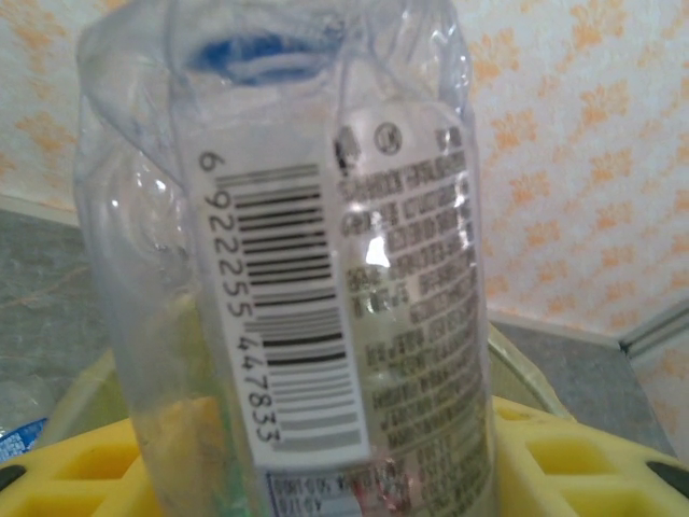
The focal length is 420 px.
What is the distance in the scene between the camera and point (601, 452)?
66 millimetres

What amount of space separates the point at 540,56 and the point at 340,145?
0.457 m

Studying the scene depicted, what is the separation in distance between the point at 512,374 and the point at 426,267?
0.216m

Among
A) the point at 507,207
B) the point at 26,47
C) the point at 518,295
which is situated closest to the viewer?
the point at 26,47

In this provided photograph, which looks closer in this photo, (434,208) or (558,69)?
(434,208)

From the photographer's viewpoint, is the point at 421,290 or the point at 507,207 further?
the point at 507,207

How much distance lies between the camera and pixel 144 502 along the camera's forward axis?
0.058 metres

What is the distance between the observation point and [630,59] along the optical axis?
16.66 inches

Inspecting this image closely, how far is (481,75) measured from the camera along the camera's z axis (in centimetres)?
43.5

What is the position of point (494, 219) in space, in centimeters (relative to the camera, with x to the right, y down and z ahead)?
(21.4, -5.5, 58.2)

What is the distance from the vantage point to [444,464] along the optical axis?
0.062 metres

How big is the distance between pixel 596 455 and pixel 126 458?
7.8cm

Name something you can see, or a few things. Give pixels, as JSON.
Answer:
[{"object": "clear bottle", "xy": [323, 269]}]

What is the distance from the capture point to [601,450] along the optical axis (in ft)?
0.218

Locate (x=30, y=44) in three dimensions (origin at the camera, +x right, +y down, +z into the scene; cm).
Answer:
(-30.0, -20.9, 40.9)

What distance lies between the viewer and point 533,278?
0.678 metres

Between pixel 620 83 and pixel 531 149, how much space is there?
4.13 inches

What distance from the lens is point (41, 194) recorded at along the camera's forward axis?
0.539 m
